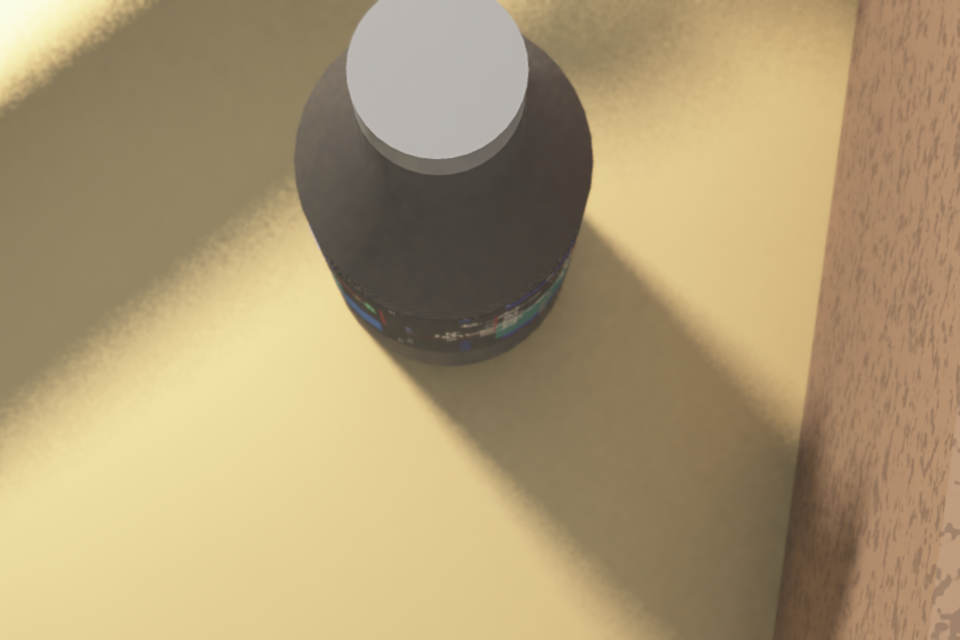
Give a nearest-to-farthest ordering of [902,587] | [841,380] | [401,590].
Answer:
[902,587] → [841,380] → [401,590]

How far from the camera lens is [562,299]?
658mm

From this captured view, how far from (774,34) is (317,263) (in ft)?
0.427

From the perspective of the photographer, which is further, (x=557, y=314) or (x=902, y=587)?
(x=557, y=314)

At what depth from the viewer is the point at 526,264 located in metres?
0.512

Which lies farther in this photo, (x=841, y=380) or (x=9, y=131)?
(x=9, y=131)

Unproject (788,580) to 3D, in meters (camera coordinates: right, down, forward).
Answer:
(0.075, 0.063, 0.635)

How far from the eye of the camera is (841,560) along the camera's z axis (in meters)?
0.547

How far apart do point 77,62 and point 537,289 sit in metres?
0.175

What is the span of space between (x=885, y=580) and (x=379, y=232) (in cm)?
11.5

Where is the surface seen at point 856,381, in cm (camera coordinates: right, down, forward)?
(8.1, 1.3, 56.4)

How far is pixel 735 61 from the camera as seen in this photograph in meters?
0.664

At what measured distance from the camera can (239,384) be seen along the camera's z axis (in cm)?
65.6

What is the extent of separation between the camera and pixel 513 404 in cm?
65.5

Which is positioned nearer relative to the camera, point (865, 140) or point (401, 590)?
point (865, 140)

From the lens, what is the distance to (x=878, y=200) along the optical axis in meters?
0.572

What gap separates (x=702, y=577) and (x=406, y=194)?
21.1cm

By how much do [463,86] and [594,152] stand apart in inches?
9.25

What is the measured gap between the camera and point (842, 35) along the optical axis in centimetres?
66.5

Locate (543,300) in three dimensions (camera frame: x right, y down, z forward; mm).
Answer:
(14, -4, 589)

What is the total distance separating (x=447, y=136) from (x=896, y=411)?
12.2 centimetres

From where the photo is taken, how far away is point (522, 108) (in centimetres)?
43.9

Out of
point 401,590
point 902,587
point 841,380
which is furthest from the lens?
point 401,590
